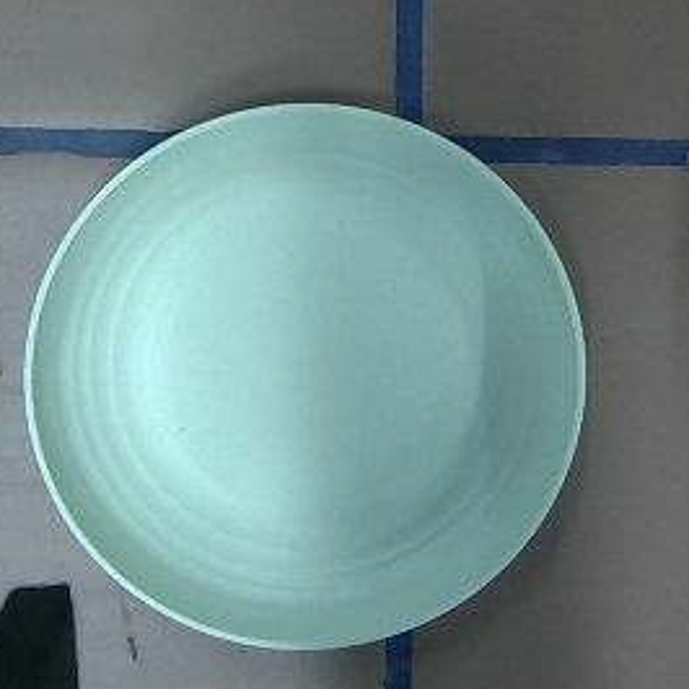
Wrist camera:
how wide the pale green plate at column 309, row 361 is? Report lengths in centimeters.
19.9 cm.

